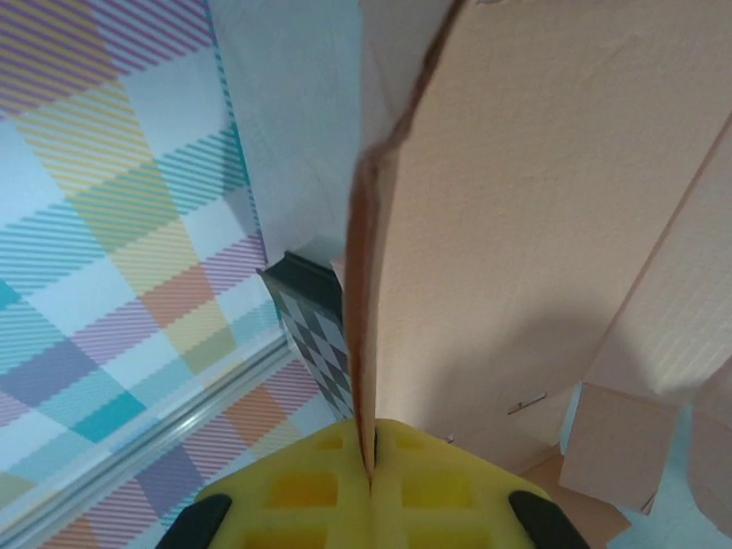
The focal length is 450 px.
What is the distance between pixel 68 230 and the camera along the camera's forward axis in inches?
17.16

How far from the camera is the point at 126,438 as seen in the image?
0.758 meters

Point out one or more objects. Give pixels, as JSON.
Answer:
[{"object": "paper box", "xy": [549, 207]}]

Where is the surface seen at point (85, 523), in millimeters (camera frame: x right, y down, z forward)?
(-451, 404, 728)

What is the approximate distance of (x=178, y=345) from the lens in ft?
2.246

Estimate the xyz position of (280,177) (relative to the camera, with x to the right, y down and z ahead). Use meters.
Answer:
(-0.075, -0.093, 0.424)

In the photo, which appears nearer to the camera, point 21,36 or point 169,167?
point 21,36

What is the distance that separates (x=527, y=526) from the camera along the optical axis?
0.180 ft

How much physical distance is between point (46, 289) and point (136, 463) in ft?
1.452

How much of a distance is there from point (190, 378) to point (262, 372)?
14.7cm

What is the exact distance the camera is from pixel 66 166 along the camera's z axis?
0.394 metres

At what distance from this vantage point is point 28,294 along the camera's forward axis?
0.453 m

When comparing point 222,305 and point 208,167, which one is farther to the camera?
point 222,305

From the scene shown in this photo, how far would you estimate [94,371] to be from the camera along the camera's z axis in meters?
0.596

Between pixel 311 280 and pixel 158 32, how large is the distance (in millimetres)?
253

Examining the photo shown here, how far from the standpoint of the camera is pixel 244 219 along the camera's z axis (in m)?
0.591

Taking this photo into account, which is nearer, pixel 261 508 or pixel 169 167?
pixel 261 508

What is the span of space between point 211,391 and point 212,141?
0.517m
